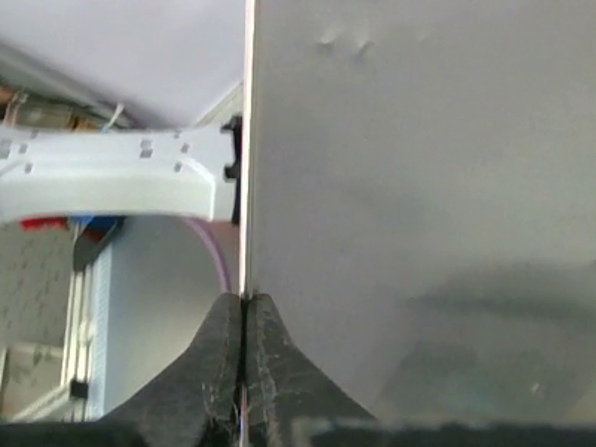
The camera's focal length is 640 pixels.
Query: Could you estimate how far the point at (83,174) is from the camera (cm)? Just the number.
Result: 46.1
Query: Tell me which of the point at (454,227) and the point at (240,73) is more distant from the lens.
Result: point at (240,73)
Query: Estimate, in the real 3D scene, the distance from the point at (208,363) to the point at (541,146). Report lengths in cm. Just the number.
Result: 11.5
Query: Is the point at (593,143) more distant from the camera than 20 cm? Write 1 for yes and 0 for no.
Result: 0
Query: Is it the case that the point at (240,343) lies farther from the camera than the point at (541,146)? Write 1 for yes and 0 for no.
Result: 0
